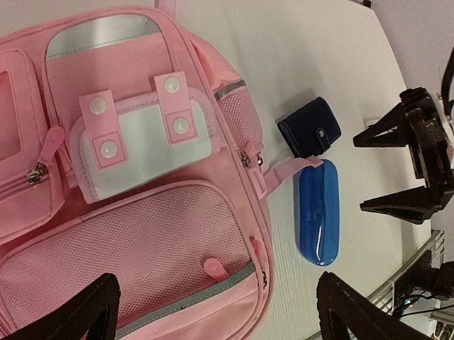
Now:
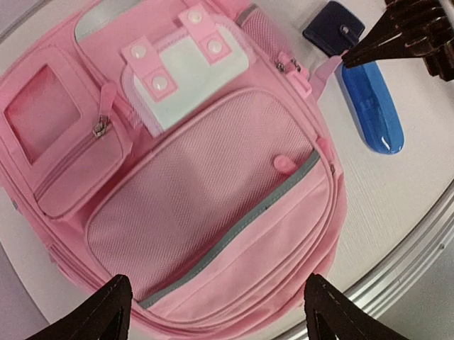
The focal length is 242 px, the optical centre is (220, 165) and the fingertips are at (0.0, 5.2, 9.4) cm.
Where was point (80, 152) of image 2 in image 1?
[9, 192]
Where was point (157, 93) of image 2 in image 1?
[103, 160]
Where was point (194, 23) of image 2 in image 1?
[169, 93]
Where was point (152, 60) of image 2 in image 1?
[108, 121]
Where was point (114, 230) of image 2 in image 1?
[25, 277]
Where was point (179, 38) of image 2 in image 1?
[147, 105]
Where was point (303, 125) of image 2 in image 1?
[246, 234]
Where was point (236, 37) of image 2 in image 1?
[207, 121]
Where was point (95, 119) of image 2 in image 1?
[33, 162]
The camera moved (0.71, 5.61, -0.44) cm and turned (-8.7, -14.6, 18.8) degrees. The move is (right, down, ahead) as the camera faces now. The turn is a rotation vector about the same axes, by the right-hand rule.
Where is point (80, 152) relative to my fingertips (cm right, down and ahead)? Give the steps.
Match in image 1: (9, 192)
Lens distortion: too large to triangulate
Depth ≈ 17.6 cm
Right of the camera ≈ -11.6 cm
Down from the camera ≈ -1.1 cm
From the fingertips = (right, down, depth) - fingertips = (-11.6, -1.1, 17.6) - (0.0, 5.2, 9.4) = (-11.6, -6.3, 8.2) cm
Between the fingers? no
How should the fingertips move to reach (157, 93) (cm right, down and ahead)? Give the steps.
Match in image 1: (103, 160)
Lens distortion: too large to triangulate
Depth ≈ 18.6 cm
Right of the camera ≈ -5.1 cm
Down from the camera ≈ -5.8 cm
From the fingertips = (right, down, depth) - fingertips = (-5.1, -5.8, 18.6) - (0.0, 5.2, 9.4) = (-5.1, -11.0, 9.2) cm
Between the fingers? no
